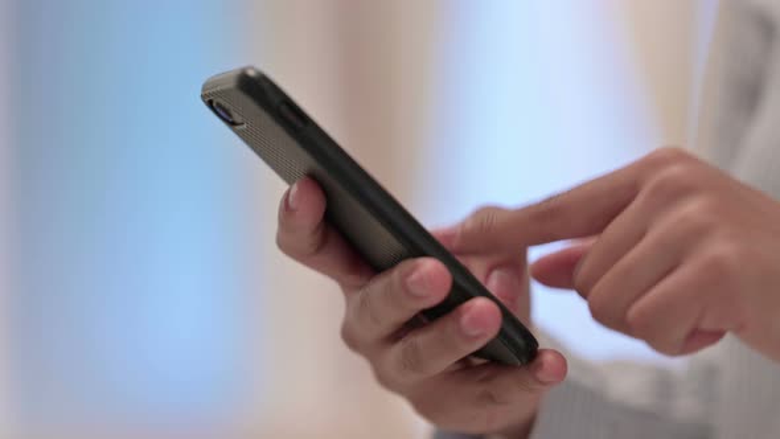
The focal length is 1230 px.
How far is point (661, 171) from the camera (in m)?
0.43
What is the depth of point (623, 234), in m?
0.44
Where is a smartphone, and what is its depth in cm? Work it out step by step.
Location: (349, 195)
Edges: (217, 76), (532, 359)
Size in the image = sqrt((532 - 217)**2 + (359 - 76)**2) = 423 px
Real size ~ 14.0 cm
Distance = focal length * real size / size in the image = 1230 * 14.0 / 423 = 40.7 cm
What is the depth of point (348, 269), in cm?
48.6
